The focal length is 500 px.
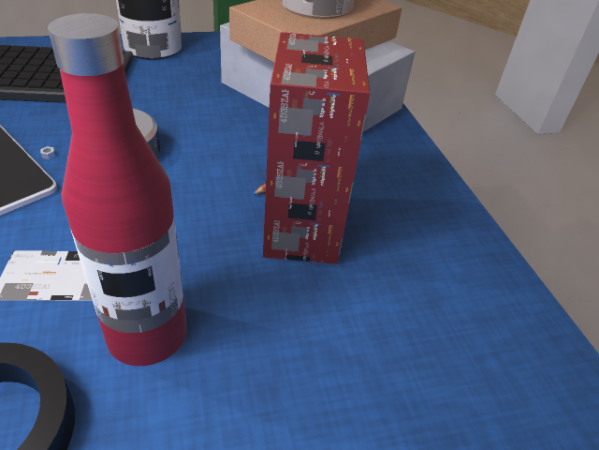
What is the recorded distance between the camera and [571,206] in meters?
1.612

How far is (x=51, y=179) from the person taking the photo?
0.492 meters

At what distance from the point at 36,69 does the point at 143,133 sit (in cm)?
23.9

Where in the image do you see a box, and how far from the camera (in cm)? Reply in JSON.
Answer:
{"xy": [313, 144], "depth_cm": 36.6}

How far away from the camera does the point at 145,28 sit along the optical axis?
68.3cm

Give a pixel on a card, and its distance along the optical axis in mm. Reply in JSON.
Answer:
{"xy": [42, 277], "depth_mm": 409}

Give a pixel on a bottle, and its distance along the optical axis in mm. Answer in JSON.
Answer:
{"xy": [117, 198], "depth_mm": 262}

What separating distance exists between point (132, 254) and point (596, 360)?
13.92 inches

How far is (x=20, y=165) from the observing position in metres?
0.504

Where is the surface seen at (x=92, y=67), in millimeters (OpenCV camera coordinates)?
(-93, -71, 225)

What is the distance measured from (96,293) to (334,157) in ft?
0.618

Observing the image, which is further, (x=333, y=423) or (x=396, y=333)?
(x=396, y=333)

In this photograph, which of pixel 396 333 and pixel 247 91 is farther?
pixel 247 91

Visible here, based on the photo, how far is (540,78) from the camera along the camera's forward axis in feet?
6.167

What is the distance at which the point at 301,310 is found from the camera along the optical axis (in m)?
0.407

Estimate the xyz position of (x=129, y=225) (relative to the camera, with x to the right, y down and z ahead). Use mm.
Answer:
(-92, 0, 271)

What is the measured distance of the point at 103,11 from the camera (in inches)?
98.93

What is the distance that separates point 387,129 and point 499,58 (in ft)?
6.928

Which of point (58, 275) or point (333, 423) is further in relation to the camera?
point (58, 275)

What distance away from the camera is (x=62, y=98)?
61.0cm
